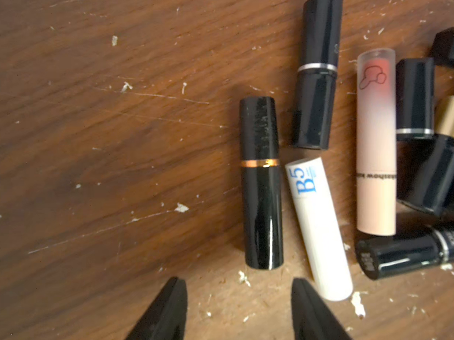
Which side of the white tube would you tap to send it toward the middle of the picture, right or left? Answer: right
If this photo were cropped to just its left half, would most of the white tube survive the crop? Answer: no
